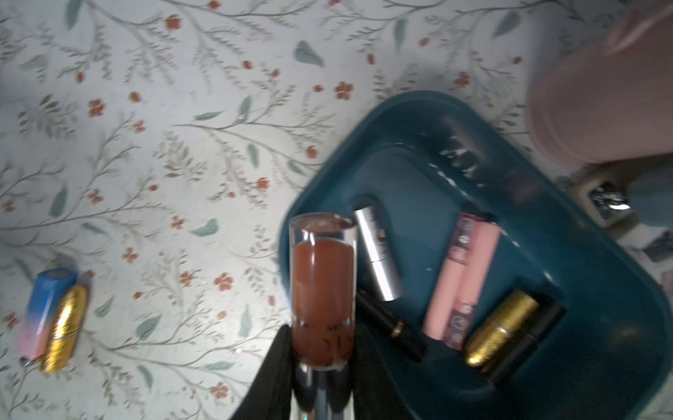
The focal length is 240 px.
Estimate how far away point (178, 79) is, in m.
0.22
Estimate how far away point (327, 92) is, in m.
0.22
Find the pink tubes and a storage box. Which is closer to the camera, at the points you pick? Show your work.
Pink tubes: at (465, 281), depth ≈ 19.9 cm
Storage box: at (600, 290), depth ≈ 17.7 cm
Compare the depths: 17.7 < 19.9
Closer: storage box
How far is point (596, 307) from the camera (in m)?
0.18
